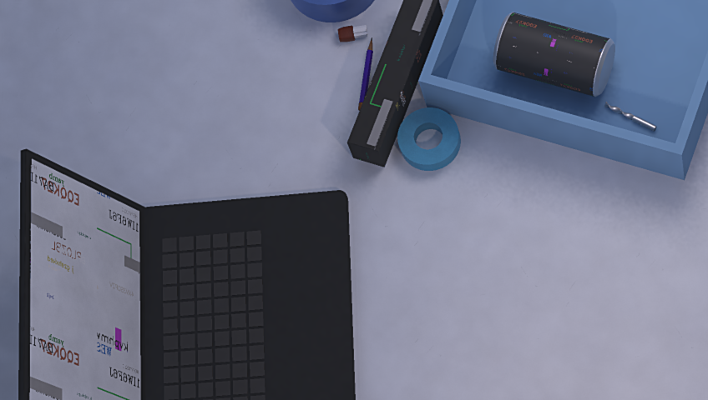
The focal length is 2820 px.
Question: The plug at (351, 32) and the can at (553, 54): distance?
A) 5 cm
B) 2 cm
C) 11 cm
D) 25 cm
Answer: D) 25 cm

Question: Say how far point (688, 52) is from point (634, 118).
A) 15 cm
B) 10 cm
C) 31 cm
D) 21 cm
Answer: B) 10 cm

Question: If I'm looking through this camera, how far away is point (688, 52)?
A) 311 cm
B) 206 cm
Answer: A) 311 cm

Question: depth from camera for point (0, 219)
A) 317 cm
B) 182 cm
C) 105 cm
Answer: A) 317 cm

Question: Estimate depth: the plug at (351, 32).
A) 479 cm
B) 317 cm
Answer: B) 317 cm

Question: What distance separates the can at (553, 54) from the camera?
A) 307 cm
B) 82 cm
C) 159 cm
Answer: A) 307 cm

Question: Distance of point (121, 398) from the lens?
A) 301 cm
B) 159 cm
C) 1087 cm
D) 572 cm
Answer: A) 301 cm

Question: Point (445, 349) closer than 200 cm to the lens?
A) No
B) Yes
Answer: A) No

